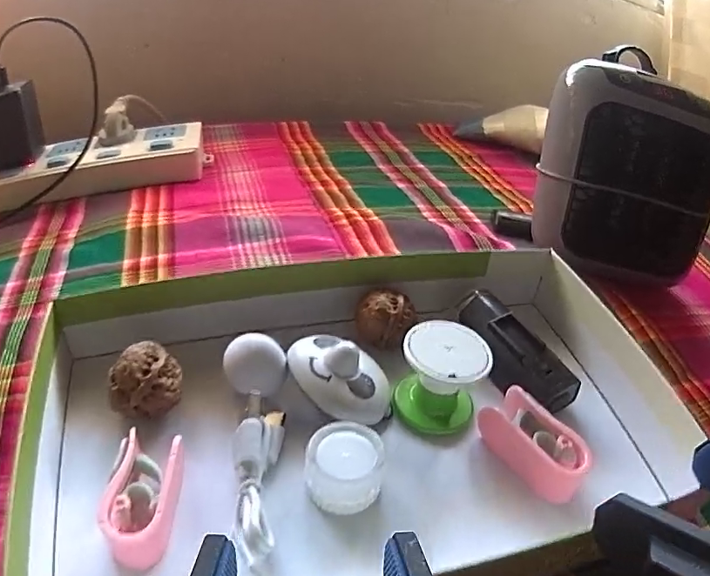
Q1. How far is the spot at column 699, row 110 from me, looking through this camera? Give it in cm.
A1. About 25.5 cm

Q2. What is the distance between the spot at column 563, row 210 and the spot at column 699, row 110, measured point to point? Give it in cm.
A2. About 10.9 cm

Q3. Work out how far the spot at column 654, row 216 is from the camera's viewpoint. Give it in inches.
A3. About 11.3 in

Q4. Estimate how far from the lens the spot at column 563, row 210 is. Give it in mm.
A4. About 297 mm

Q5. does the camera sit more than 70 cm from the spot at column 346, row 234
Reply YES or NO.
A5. NO

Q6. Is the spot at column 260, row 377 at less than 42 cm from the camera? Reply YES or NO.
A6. YES

